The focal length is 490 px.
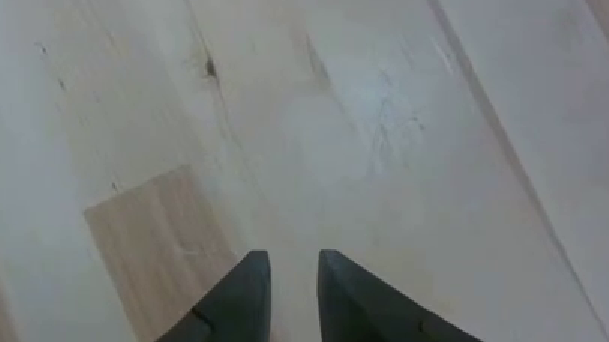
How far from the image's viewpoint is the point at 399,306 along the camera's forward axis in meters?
0.08

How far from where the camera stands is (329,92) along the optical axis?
0.16m

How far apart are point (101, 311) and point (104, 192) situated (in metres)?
0.04

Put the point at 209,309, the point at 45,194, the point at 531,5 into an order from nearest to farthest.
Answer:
the point at 209,309
the point at 45,194
the point at 531,5

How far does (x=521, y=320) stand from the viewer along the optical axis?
0.16 meters

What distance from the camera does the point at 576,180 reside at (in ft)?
0.55

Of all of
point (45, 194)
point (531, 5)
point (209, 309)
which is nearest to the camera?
point (209, 309)

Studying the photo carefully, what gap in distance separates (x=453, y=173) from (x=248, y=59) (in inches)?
2.99

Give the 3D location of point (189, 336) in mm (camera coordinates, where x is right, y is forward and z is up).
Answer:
(-16, 64, -22)

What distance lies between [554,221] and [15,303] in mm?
174

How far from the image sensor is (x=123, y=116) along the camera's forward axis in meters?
0.15

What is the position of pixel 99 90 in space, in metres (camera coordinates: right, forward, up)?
(-0.067, 0.154, 0.026)

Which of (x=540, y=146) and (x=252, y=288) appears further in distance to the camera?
(x=540, y=146)

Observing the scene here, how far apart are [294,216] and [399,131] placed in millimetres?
44

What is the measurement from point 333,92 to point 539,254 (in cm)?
8.3

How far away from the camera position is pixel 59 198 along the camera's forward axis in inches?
5.88

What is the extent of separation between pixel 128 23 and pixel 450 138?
0.11m

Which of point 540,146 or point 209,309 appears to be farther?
point 540,146

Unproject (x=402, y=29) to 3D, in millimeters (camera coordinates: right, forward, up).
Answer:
(32, 166, 47)

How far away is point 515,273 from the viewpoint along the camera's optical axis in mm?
161

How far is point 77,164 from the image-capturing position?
0.15 m

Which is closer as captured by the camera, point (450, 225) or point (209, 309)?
point (209, 309)

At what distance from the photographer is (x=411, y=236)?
159mm
